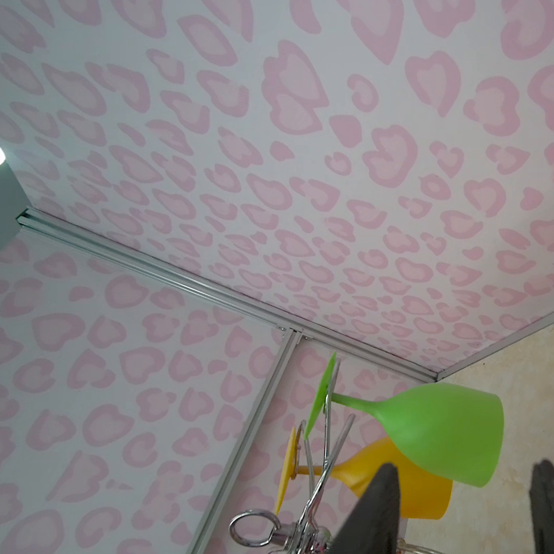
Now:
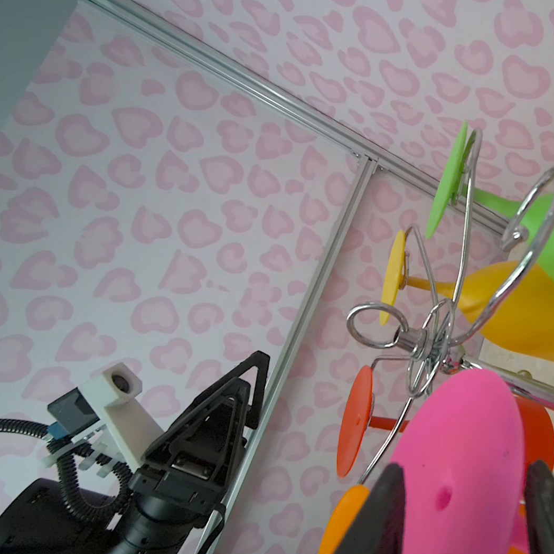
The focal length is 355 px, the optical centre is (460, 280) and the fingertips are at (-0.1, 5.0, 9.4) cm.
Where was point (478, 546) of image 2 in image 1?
out of view
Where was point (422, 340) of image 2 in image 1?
[292, 533]
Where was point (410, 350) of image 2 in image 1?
[282, 544]
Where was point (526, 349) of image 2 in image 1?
[413, 513]
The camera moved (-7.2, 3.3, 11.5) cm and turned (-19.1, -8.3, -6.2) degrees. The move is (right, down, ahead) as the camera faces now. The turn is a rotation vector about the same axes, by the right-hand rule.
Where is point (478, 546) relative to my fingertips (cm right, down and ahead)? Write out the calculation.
Same point in image 1: out of view, so can't triangulate
Depth by eye ≈ 8.0 cm
Right of the camera ≈ 0.4 cm
Down from the camera ≈ 5.6 cm
Offset = (right, down, depth) - fingertips = (0.4, 5.6, 8.0) - (-0.1, 5.0, 9.4) = (0.5, 0.6, -1.4) cm
Between the fingers? yes
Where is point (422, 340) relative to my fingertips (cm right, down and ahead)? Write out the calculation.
Same point in image 1: (292, 533)
Lens distortion: small
Without the rotation = (292, 533) rotated by (19.1, 8.3, 6.2) degrees = (355, 364)
Shift in x = 355 - 422 = -67 px
Pixels from centre = 355 - 460 = -105 px
Depth = (focal length × move right - pixels from centre × move ahead) / shift = (355 × (-7.2) - (-105) × 11.5) / (-67) = (-2556 - (-1207.5)) / (-67) = -1348.5 / (-67) = 20.1 cm
Right of the camera ≈ -2.1 cm
Down from the camera ≈ 3.2 cm
Offset = (right, down, depth) - fingertips = (-2.1, 3.2, 20.1) - (-0.1, 5.0, 9.4) = (-2.0, -1.8, 10.7) cm
Between the fingers? no
